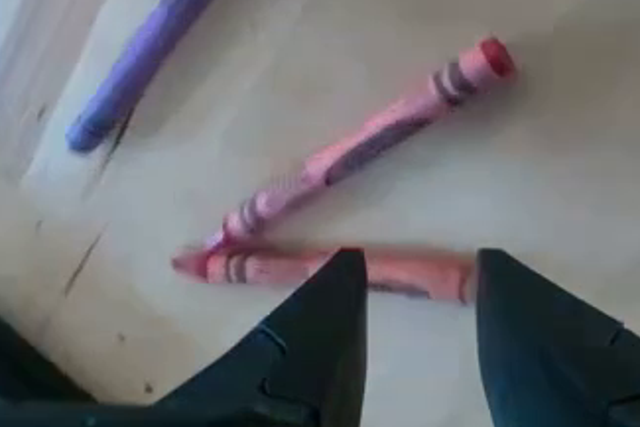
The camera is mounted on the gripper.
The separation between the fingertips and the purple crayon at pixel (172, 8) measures eighty-nine millimetres.
